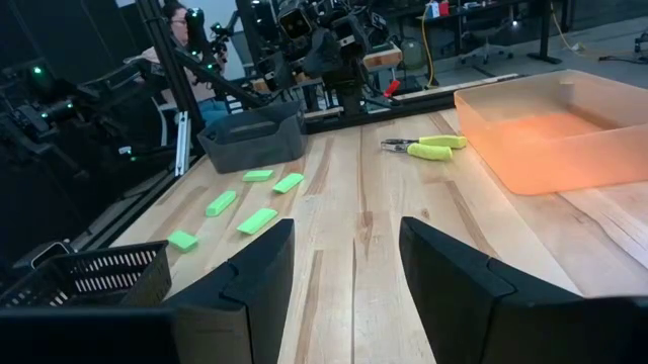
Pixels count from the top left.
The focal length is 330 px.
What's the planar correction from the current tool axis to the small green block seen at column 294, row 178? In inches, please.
Move 2.4in to the left and 5.1in down.

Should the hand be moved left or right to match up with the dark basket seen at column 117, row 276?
Confirmed: left.

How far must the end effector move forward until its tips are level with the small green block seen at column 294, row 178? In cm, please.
Close to 41.8cm.

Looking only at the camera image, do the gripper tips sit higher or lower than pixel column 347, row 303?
In the camera image, the gripper tips appear higher than pixel column 347, row 303.

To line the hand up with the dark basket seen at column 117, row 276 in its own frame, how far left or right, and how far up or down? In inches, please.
It's 9.5in to the left and 6.8in down.

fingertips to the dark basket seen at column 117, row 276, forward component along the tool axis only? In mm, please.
Something like 211mm.

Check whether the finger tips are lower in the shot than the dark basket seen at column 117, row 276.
No.

